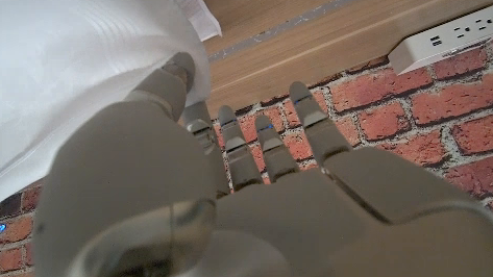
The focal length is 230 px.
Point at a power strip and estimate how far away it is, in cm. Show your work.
Pixel: (461, 34)
Opposite edges: (443, 24), (454, 54)
Size in pixels = √((454 - 443)² + (54 - 24)²) = 32 px
True size ≈ 5.3 cm
Distance from the camera = focal length · true size / size in pixels = 230 · 5.3 / 32 = 38.1 cm
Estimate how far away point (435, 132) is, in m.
0.451
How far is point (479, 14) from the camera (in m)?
0.378
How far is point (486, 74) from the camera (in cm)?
44.1
